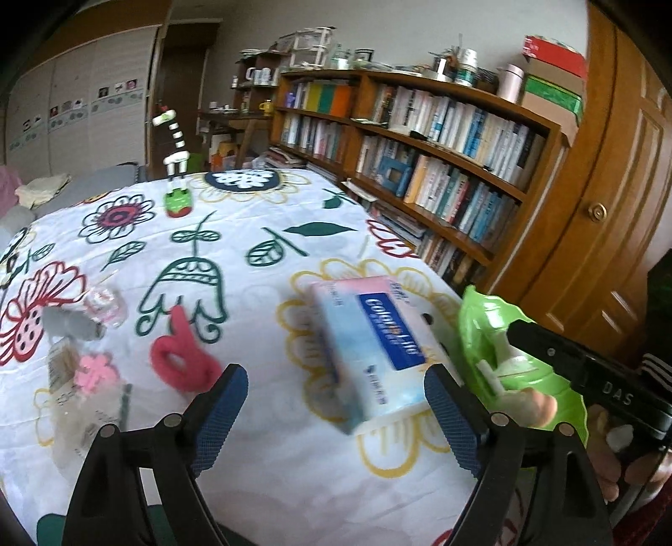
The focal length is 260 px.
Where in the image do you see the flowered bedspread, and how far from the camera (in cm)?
[260,218], 35.7 cm

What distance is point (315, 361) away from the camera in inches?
8.50

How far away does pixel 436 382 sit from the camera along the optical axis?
9.4 centimetres

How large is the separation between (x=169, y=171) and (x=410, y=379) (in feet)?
1.27

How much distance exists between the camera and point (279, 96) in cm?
129.2

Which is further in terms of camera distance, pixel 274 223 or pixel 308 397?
pixel 274 223

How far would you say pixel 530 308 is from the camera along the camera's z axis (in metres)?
0.83

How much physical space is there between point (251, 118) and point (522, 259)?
5.828 feet

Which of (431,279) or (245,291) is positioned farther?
(431,279)

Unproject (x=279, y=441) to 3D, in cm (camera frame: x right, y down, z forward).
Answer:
(-4.2, 10.3, 16.1)

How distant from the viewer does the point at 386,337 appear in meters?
0.19

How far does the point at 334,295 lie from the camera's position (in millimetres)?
207

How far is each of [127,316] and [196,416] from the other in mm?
202

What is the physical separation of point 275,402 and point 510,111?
0.91m

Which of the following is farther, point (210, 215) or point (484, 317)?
point (210, 215)

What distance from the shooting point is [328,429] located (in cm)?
17.5

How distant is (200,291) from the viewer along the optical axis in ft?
0.78

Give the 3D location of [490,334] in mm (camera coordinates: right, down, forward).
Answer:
(182, 46, 270)
